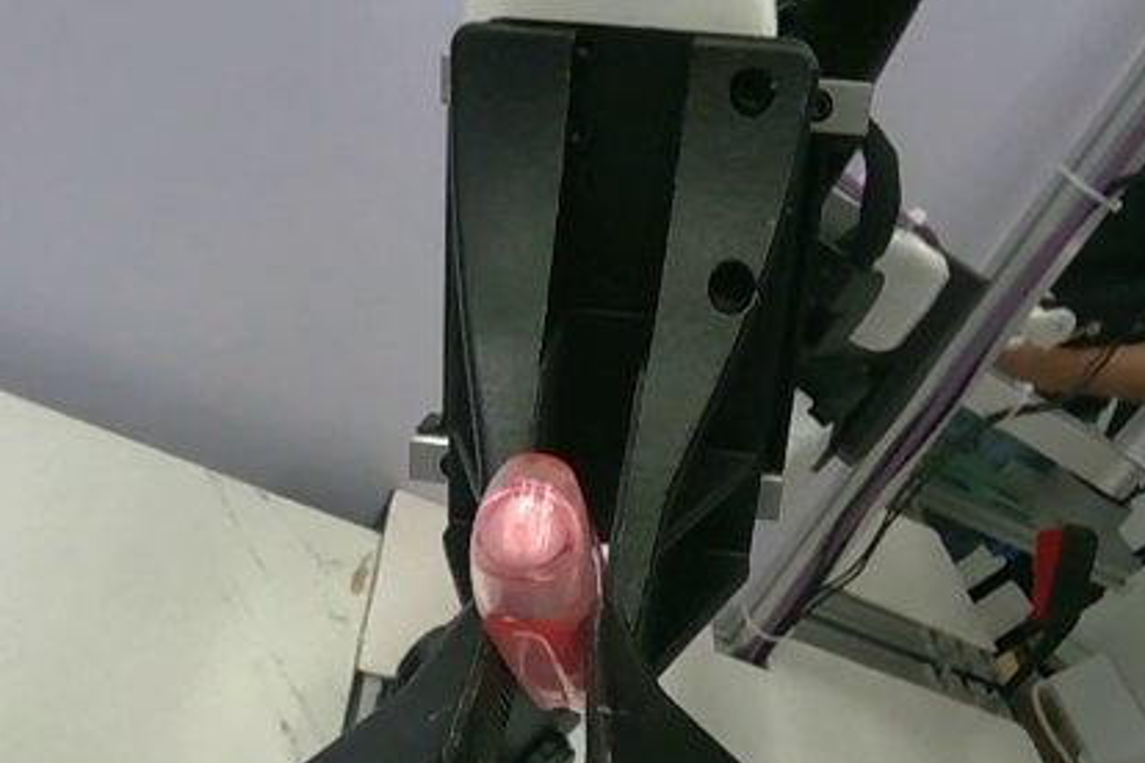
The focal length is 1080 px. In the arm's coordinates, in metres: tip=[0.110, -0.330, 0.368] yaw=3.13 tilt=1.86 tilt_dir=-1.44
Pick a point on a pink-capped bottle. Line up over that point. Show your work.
Pink-capped bottle: pixel (535, 554)
Where the gripper would land: below the image
Error right in the image ≈ -0.013 m
Error up in the image ≈ -0.018 m, ignoring height (the point only appears above the landing spot because of the viewpoint)
Image right, in the arm's axes = (cos(yaw), sin(yaw)) = (cos(3.13), sin(3.13)) = (-1.000, 0.012)
Image up, in the arm's axes = (-sin(yaw), cos(yaw)) = (-0.012, -1.000)
Move = error right × image right + error up × image up = -0.013 × (-1.000, 0.012) + (-0.018) × (-0.012, -1.000) = (0.013, 0.018) m
Goal = tip + move = (0.110, -0.330) + (0.013, 0.018) = (0.123, -0.312) m
Length of the move = √(0.013² + 0.018²) = 0.022 m
Lined up before moving (within 0.02 m)? 0.022 ≥ 0.02, so no
